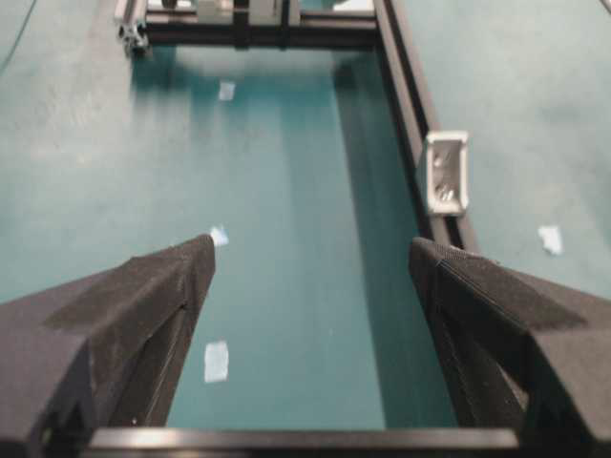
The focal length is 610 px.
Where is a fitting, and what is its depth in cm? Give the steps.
Position in the image: (448, 172)
Edges: (442, 131), (442, 215)
Size in the image = 215 - 131 = 84 px
Real size: about 3.9 cm
Distance = focal length * real size / size in the image = 610 * 3.9 / 84 = 28.3 cm
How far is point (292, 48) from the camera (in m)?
0.407
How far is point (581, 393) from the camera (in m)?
0.087
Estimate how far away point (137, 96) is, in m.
0.385
